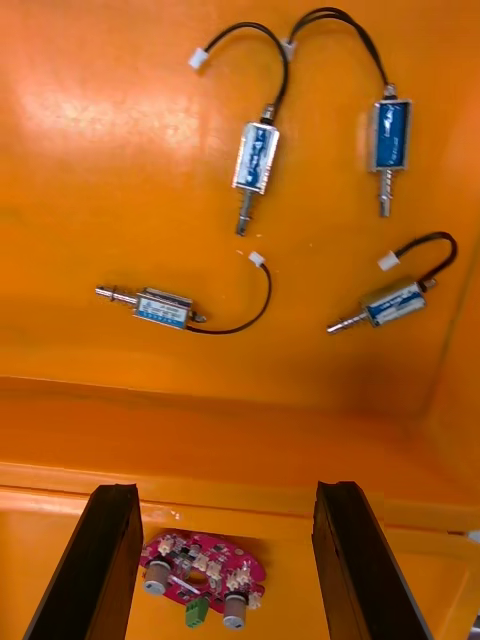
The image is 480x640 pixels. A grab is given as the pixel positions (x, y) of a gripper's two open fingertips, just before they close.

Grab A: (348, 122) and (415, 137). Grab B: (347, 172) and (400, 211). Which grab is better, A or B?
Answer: A

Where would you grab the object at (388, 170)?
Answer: [[343, 164], [416, 161]]

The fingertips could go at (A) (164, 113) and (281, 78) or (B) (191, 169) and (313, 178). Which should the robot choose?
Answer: B

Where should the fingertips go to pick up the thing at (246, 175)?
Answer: [[213, 174], [285, 189]]

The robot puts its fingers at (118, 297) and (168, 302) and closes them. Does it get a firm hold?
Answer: No

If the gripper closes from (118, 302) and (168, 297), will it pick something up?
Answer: No

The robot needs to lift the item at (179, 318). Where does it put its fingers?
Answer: [[159, 334], [172, 276]]

